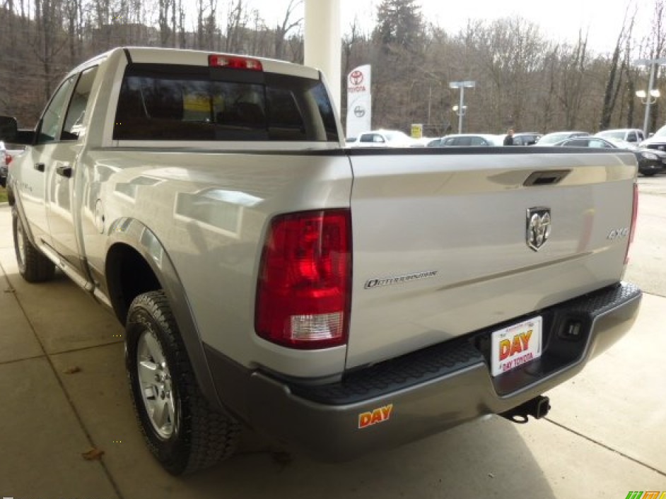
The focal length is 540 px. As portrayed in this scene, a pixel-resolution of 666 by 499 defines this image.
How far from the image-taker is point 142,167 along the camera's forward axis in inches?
92.3

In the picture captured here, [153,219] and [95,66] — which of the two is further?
[95,66]

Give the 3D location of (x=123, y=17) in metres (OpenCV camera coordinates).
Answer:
(-17.28, -19.14, 44.37)

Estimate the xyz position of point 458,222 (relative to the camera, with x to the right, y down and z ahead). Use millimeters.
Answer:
(423, -92, 1810)

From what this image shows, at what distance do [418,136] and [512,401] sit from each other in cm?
2907

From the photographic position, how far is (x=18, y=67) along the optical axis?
1640 inches

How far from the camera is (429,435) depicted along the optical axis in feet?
6.08

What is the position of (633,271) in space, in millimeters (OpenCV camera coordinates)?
(3350, 241, 5982)

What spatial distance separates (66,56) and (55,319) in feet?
149

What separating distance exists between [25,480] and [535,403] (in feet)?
7.35

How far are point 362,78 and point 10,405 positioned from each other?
1731 cm

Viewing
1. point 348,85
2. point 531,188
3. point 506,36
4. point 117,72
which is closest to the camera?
point 531,188

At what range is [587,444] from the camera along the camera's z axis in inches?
106

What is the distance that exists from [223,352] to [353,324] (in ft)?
1.63

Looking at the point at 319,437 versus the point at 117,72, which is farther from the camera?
the point at 117,72

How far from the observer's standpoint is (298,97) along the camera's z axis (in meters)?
4.02

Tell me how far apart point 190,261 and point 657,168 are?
820 inches

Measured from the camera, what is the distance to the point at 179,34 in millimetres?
45952

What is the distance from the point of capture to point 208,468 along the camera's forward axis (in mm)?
2438

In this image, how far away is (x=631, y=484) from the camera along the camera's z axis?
7.84 feet

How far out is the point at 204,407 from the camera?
6.86ft

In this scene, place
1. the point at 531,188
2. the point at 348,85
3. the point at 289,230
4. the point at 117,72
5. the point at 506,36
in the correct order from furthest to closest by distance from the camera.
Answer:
the point at 506,36 > the point at 348,85 > the point at 117,72 > the point at 531,188 > the point at 289,230
